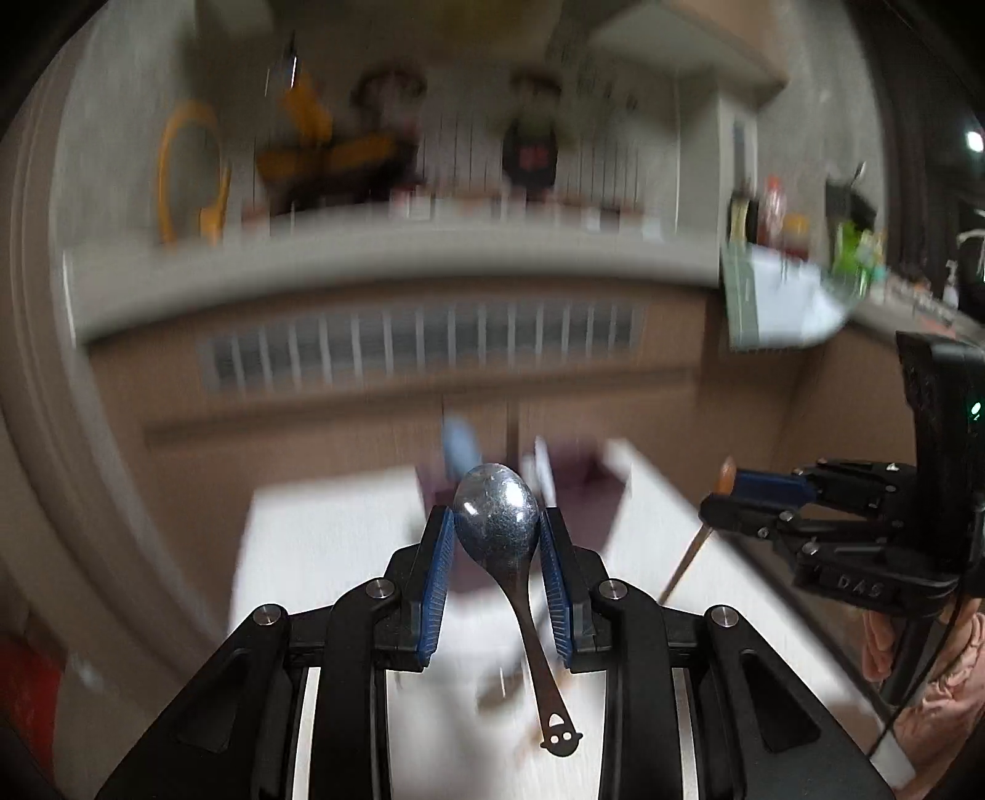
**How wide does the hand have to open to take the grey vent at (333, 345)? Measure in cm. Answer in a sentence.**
From the image, the width of the grey vent at (333, 345) is estimated at 7.6 centimetres.

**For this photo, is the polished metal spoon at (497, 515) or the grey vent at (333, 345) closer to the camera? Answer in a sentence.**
In this photo, of the polished metal spoon at (497, 515) and the grey vent at (333, 345), the one closer to the camera is the polished metal spoon.

